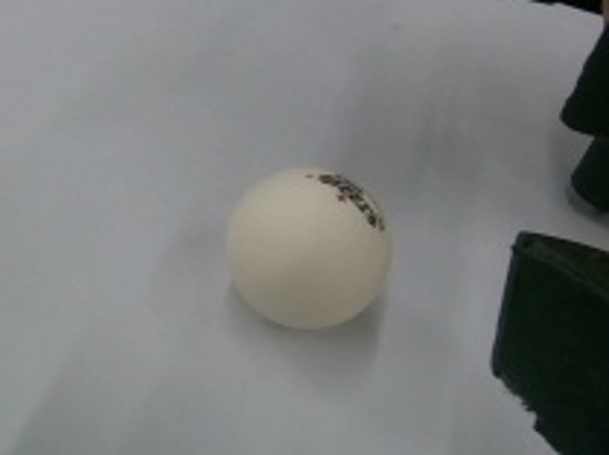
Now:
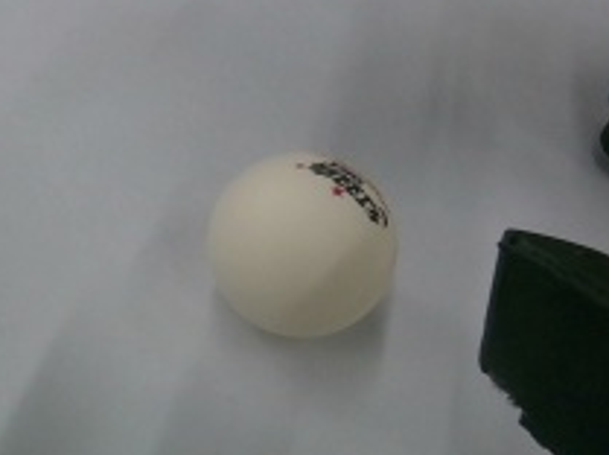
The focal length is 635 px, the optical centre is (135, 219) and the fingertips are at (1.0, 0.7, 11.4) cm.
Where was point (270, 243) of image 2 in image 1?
[282, 240]
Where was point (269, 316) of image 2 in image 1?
[277, 308]
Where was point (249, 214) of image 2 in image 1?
[262, 216]
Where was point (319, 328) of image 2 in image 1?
[322, 319]
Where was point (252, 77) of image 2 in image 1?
[262, 110]
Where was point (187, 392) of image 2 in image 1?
[202, 375]
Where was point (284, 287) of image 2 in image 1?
[293, 278]
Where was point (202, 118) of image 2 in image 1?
[217, 143]
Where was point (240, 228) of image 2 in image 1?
[254, 229]
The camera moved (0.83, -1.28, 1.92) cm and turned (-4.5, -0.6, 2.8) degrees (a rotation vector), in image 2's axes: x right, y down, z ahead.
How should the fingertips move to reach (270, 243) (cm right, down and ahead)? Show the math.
Match in image 1: (282, 240)
Lens distortion: small
Without the rotation = (282, 240) rotated by (4.5, 0.6, -2.8) degrees = (289, 183)
Shift in y = 183 − 243 = -60 px
Pixels from centre = 183 − 219 = -36 px
Depth = (focal length × move down − pixels from centre × move ahead) ÷ shift = (635 × (-1.28) − (-36) × 1.92) ÷ (-60) = (-812.8 − (-69.12)) ÷ (-60) = -743.68 ÷ (-60) = 12.4 cm
Right of the camera = (x − centre x) × depth ÷ focal length = (270 − 135) × 12.4 ÷ 635 = 2.6 cm
Down from the camera = (y − centre y) × depth ÷ focal length = (243 − 219) × 12.4 ÷ 635 = 0.5 cm
Offset = (right, down, depth) − fingertips = (2.6, 0.5, 12.4) − (1.0, 0.7, 11.4) = (1.6, -0.2, 1.0) cm
Is that point where the fingertips would close? maybe
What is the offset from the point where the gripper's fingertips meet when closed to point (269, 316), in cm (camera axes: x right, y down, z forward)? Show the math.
Match in image 1: (277, 308)
Lens distortion: small
Without the rotation = (277, 308) rotated by (4.5, 0.6, -2.8) degrees = (286, 251)
Shift in y = 251 − 316 = -65 px
Pixels from centre = 251 − 219 = 32 px
Depth = (focal length × move down − pixels from centre × move ahead) ÷ shift = (635 × (-1.28) − 32 × 1.92) ÷ (-65) = (-812.8 − 61.44) ÷ (-65) = -874.24 ÷ (-65) = 13.4 cm
Right of the camera = (x − centre x) × depth ÷ focal length = (269 − 135) × 13.4 ÷ 635 = 2.8 cm
Down from the camera = (y − centre y) × depth ÷ focal length = (316 − 219) × 13.4 ÷ 635 = 2.0 cm
Offset = (right, down, depth) − fingertips = (2.8, 2.0, 13.4) − (1.0, 0.7, 11.4) = (1.8, 1.3, 2.0) cm
Is that point where the fingertips would close? no
